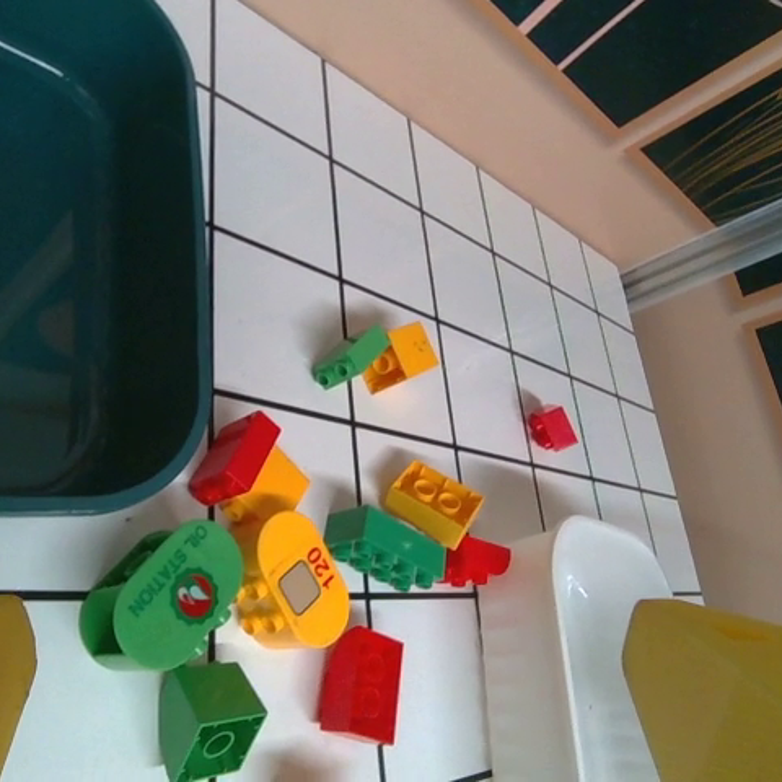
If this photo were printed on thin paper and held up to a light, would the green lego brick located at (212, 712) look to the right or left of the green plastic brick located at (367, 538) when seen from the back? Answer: Right
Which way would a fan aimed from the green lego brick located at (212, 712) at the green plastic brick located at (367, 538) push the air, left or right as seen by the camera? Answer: Right
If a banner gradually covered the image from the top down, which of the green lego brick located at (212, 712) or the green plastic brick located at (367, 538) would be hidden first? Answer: The green plastic brick
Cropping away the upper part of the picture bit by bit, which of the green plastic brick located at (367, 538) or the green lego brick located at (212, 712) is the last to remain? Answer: The green lego brick
